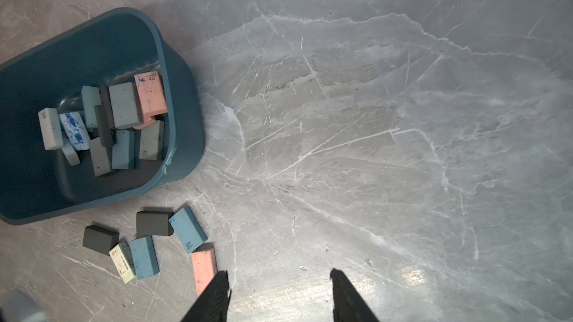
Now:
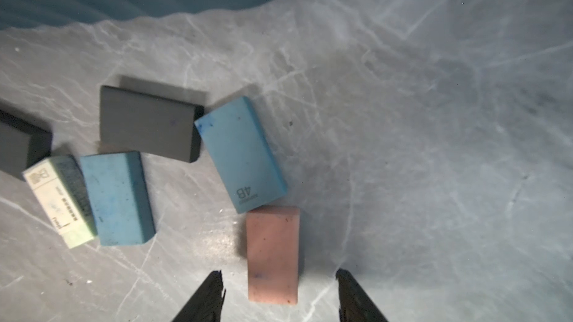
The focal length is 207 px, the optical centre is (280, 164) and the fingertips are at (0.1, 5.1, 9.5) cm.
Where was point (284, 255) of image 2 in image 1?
[207, 269]
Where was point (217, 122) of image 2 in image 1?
[176, 218]
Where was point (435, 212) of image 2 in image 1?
[266, 239]
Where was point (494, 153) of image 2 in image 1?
[279, 210]
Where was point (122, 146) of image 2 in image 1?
[144, 234]
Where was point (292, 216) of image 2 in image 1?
[207, 251]
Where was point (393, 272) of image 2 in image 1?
[258, 271]
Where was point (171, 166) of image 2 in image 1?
[163, 239]
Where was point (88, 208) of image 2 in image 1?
[132, 263]
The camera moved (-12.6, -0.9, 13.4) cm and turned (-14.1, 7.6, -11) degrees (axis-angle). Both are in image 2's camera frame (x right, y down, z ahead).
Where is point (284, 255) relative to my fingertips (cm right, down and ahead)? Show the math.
Match in image 1: (207, 269)
Lens distortion: small
With the camera's turn undone = (207, 269) rotated by (14.1, -7.6, 11) degrees = (168, 198)
Parallax in x = 168 - 284 = -116 px
Pixels from centre = 168 - 280 = -112 px
Depth = (focal length * move right - pixels from centre * move ahead) / parallax = (207 * (-12.6) - (-112) * 13.4) / (-116) = (-2608.2 - (-1500.8)) / (-116) = -1107.4 / (-116) = 9.5 cm
Right of the camera ~ 0.2 cm
Down from the camera ~ 3.9 cm
From the fingertips = (right, down, depth) - fingertips = (0.2, 3.9, 9.5) - (0.1, 5.1, 9.5) = (0.1, -1.2, 0.0) cm
Between the fingers? maybe
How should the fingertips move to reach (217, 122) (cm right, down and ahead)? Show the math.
Match in image 1: (176, 218)
Lens distortion: small
With the camera's turn undone = (176, 218) rotated by (14.1, -7.6, 11) degrees = (138, 144)
Parallax in x = 138 - 217 = -79 px
Pixels from centre = 138 - 280 = -142 px
Depth = (focal length * move right - pixels from centre * move ahead) / parallax = (207 * (-12.6) - (-142) * 13.4) / (-79) = (-2608.2 - (-1902.8)) / (-79) = -705.4 / (-79) = 8.9 cm
Right of the camera = (x - centre x) * depth / focal length = (217 - 280) * 8.9 / 207 = -2.7 cm
Down from the camera = (y - centre y) * depth / focal length = (122 - 164) * 8.9 / 207 = -1.8 cm
From the fingertips = (right, down, depth) - fingertips = (-2.7, -1.8, 8.9) - (0.1, 5.1, 9.5) = (-2.8, -6.9, -0.6) cm
Between the fingers? no
